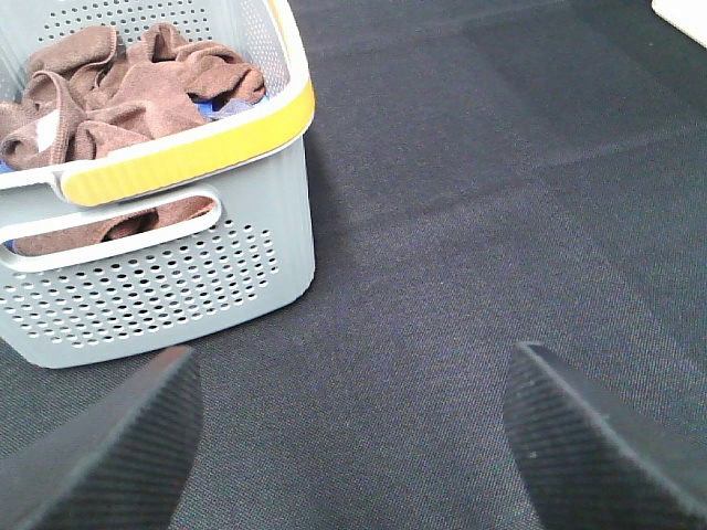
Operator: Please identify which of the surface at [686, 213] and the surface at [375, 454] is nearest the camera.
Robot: The surface at [375, 454]
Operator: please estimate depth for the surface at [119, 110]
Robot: Approx. 444 mm
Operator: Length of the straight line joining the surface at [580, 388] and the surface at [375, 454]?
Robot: Approx. 283 mm
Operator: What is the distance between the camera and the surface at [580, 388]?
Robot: Approx. 96 mm
